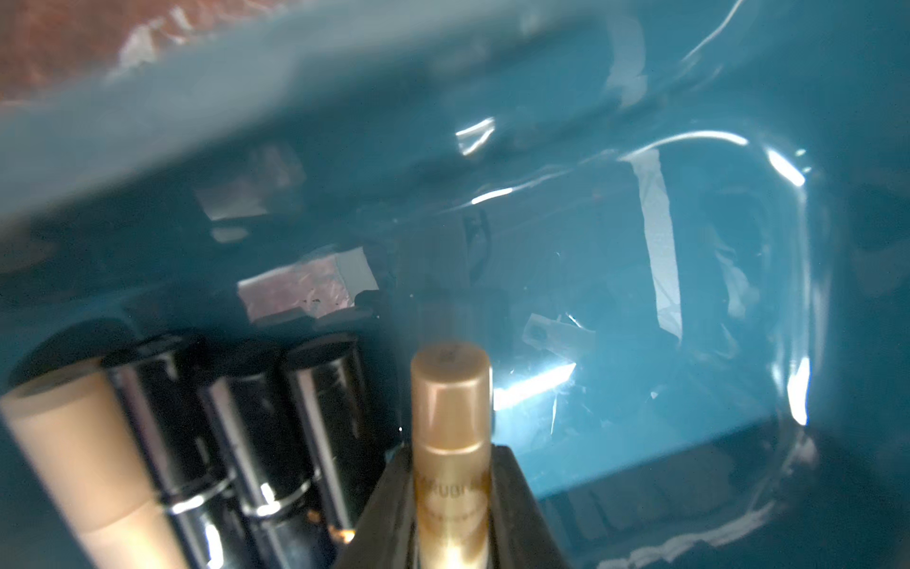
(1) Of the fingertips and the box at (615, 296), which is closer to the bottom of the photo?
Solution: The fingertips are nearer the bottom of the photo than the box at (615, 296).
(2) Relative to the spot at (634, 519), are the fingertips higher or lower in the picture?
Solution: In the picture, the fingertips appear higher than the spot at (634, 519).
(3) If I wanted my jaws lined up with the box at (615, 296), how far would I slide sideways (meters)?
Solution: The TCP must translate sideways to align with the box at (615, 296), by 0.048 m right.
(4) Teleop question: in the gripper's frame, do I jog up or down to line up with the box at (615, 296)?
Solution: For pointing at the box at (615, 296), the required vertical shift in the gripper frame is up.
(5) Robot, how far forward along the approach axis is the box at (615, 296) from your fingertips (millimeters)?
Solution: Along the gripper's pointing direction, the box at (615, 296) lies ahead of the fingertips by 19 mm.
